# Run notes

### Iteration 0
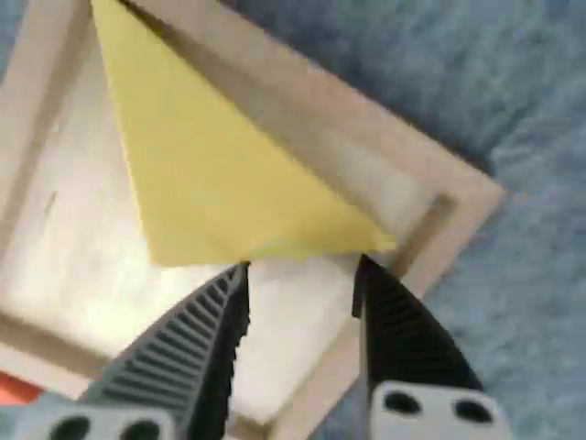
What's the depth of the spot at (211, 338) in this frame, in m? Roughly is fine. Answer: Approx. 0.09 m.
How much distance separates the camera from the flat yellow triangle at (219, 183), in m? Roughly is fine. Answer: Approx. 0.11 m.
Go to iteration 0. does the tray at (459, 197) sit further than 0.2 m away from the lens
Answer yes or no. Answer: No.

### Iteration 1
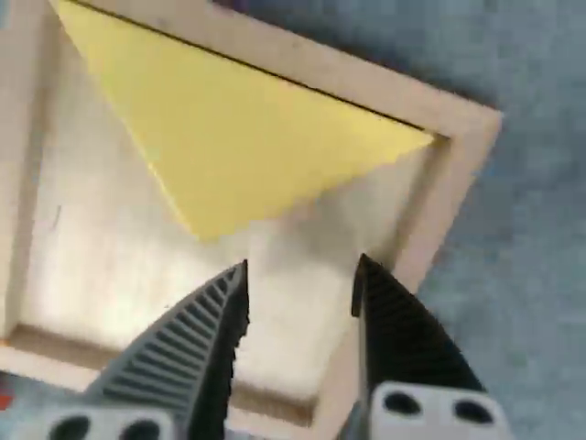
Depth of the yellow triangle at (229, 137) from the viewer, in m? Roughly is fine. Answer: Approx. 0.11 m.
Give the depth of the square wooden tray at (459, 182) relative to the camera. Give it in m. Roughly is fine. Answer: Approx. 0.11 m.
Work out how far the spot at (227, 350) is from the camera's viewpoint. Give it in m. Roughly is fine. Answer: Approx. 0.10 m.

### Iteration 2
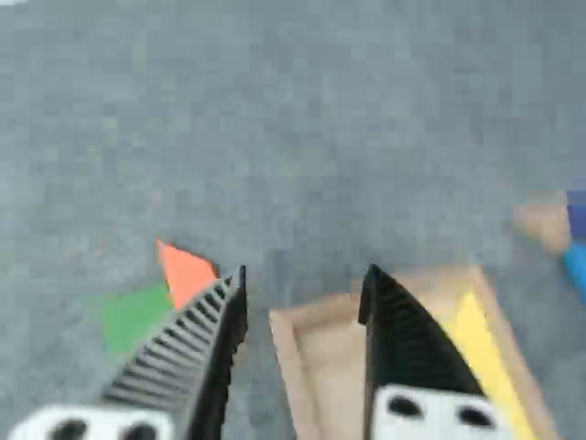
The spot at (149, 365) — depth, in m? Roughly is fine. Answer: Approx. 0.09 m.
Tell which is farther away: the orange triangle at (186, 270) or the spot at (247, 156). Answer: The spot at (247, 156).
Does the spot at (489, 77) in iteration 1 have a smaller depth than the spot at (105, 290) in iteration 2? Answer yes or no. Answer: Yes.
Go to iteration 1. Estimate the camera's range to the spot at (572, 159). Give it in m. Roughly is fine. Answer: Approx. 0.11 m.
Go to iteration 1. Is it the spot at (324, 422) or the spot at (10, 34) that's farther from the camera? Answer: The spot at (324, 422).
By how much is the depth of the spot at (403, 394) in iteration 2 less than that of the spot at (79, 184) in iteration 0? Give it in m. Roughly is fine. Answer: 0.04 m.
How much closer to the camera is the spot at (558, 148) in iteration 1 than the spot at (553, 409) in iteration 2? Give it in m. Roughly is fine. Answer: 0.09 m.
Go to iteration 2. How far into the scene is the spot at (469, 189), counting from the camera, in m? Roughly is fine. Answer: Approx. 0.25 m.
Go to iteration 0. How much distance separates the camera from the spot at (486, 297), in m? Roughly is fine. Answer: Approx. 0.13 m.
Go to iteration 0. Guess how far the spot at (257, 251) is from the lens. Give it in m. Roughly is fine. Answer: Approx. 0.12 m.
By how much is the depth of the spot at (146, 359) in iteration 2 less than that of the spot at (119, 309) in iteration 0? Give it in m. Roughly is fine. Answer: 0.04 m.
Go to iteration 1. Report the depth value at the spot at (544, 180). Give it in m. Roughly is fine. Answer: Approx. 0.11 m.
